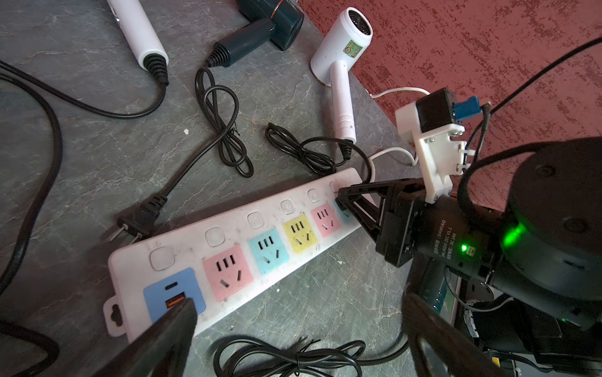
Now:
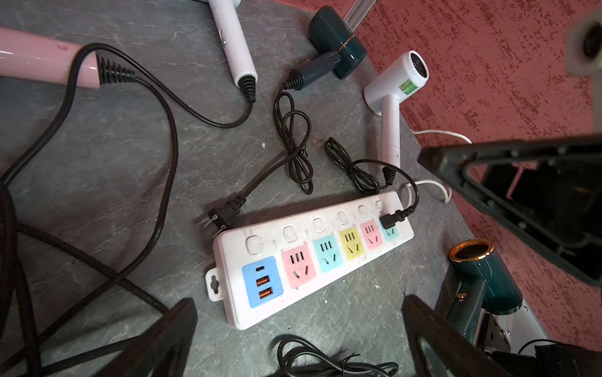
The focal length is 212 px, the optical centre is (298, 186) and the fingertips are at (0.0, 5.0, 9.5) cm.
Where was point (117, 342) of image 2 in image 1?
out of view
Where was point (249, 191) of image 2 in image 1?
[171, 187]
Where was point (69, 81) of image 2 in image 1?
out of view
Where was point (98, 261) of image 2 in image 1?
out of view
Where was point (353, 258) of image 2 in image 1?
[303, 250]
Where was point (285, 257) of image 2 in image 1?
[209, 266]
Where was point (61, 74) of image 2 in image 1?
out of view
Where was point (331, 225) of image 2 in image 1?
[273, 217]
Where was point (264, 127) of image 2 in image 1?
[186, 112]
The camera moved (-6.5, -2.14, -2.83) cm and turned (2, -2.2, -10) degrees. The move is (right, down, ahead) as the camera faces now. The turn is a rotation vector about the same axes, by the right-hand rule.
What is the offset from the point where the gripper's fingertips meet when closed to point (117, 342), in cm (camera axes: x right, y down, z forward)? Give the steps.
In image 1: out of view, so can't triangulate
Depth by eye ≈ 13.9 cm
Right of the camera ≈ -12.0 cm
Down from the camera ≈ 9.6 cm
From the fingertips = (right, down, depth) - fingertips = (-12.0, 9.6, 13.9) - (0.0, 5.0, 9.5) = (-12.0, 4.6, 4.4) cm
Between the fingers? no
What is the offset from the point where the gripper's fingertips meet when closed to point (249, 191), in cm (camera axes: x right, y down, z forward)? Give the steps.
In image 1: (171, 187)
Lens distortion: small
Without the rotation = (171, 187) rotated by (-2, 2.2, 10) degrees = (183, 173)
Parallax in x = 183 - 249 = -66 px
Pixels from centre = 183 - 298 = -115 px
Depth = (focal length · move right - pixels from centre · move ahead) / parallax = (212 · (-6.5) - (-115) · (-2.83)) / (-66) = (-1378 - 325.45) / (-66) = -1703.45 / (-66) = 25.8 cm
Right of the camera = (x - centre x) · depth / focal length = (249 - 298) · 25.8 / 212 = -6.0 cm
Down from the camera = (y - centre y) · depth / focal length = (191 - 186) · 25.8 / 212 = 0.6 cm
From the fingertips = (right, down, depth) - fingertips = (-6.0, 0.6, 25.8) - (0.0, 5.0, 9.5) = (-6.0, -4.4, 16.3) cm
Between the fingers? no
